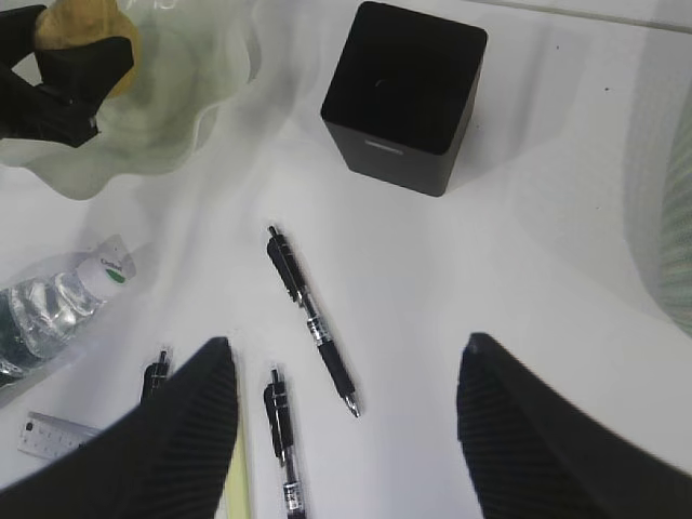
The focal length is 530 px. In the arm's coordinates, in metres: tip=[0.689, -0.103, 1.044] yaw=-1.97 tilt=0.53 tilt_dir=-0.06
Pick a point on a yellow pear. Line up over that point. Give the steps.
Yellow pear: at (70, 24)
Spot straight below the gripper: (406, 297)
Error right in the image ≈ -0.178 m
Error up in the image ≈ 0.158 m
Image right, in the arm's axes = (cos(yaw), sin(yaw)) = (cos(-1.97), sin(-1.97)) = (-0.389, -0.921)
Image up, in the arm's axes = (-sin(yaw), cos(yaw)) = (0.921, -0.389)
Move = error right * image right + error up * image up = -0.178 * (-0.389, -0.921) + 0.158 * (0.921, -0.389) = (0.215, 0.102) m
Target = tip + move = (0.689, -0.103) + (0.215, 0.102) = (0.904, -0.001) m
Length of the move = sqrt(0.215^2 + 0.102^2) = 0.238 m
Lined up to begin with (within 0.02 m)? 0.238 >= 0.02, so no
